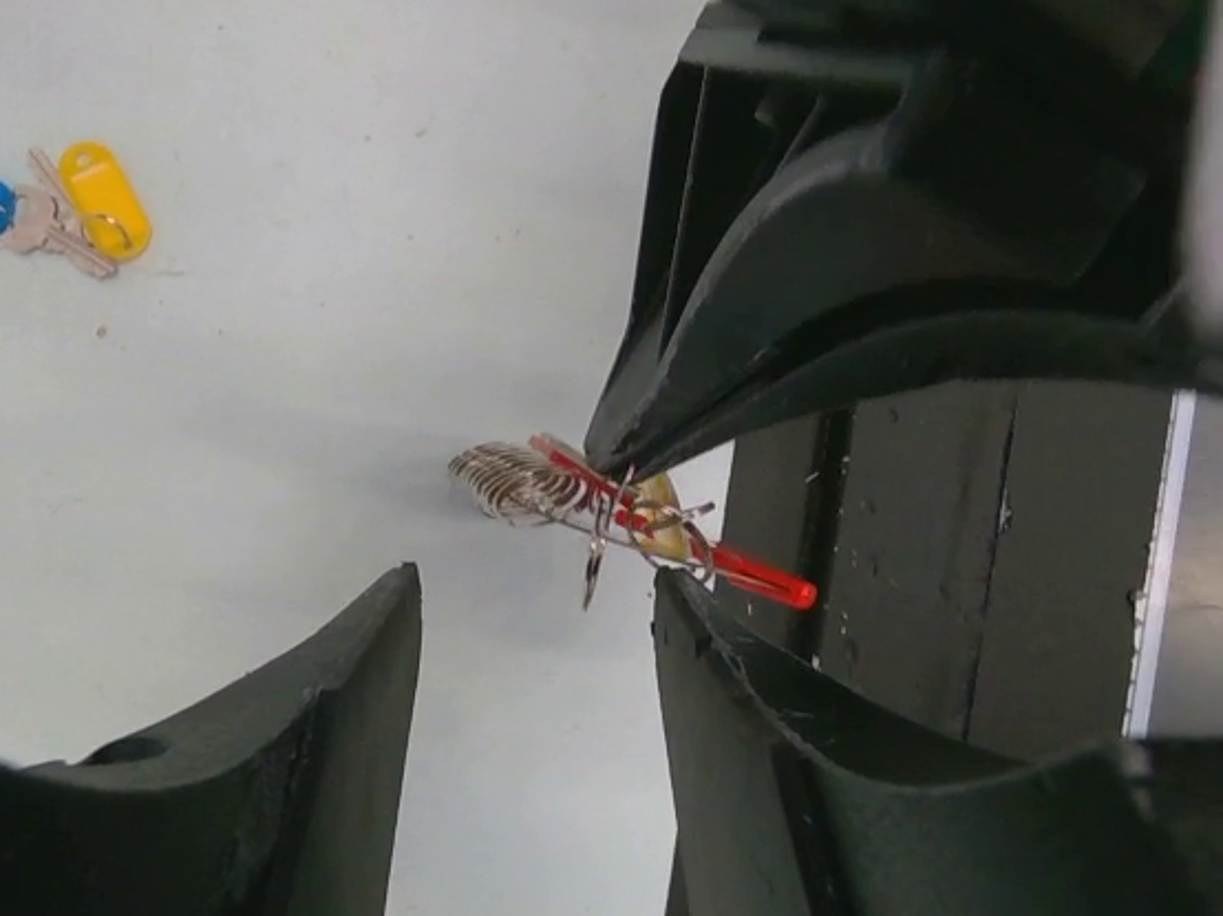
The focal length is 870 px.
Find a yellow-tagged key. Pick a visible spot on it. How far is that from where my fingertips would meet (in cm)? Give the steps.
Where the fingertips would meet: at (533, 586), depth ~ 14.9 cm
Yellow-tagged key: at (91, 177), depth ~ 32.5 cm
Forward = object depth - fingertip depth = 32.5 - 14.9 = 17.6 cm
Right of the fingertips ~ -17.0 cm
Down from the fingertips ~ -13.4 cm
Total distance = sqrt(forward**2 + right**2 + down**2) = sqrt(17.6**2 + (-17.0)**2 + (-13.4)**2) = 27.9 cm
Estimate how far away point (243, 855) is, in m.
0.06
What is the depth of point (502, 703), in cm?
33.0
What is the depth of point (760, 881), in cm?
7.8
